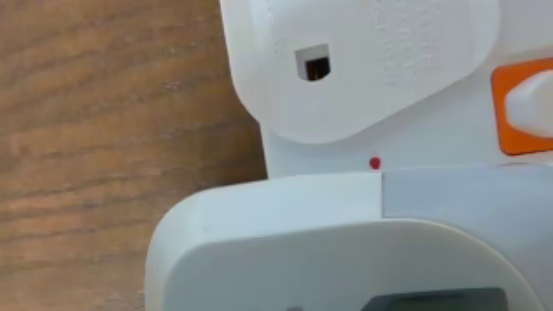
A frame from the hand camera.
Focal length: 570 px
I want the one farther from the camera, the spot at (161, 271) or the spot at (191, 53).
The spot at (191, 53)
which of the spot at (146, 13) and the spot at (527, 105) does the camera see from farther away
The spot at (146, 13)
In this photo, does the spot at (44, 41) lie less than 2.6 inches from the point the shot was taken from? Answer yes or no.
No
Where along the depth axis is the spot at (205, 88), counting from the camera? Measure in inches.
5.5 inches
What depth would a depth sensor at the camera report for the spot at (83, 234)? Measure in inches.
5.8 inches
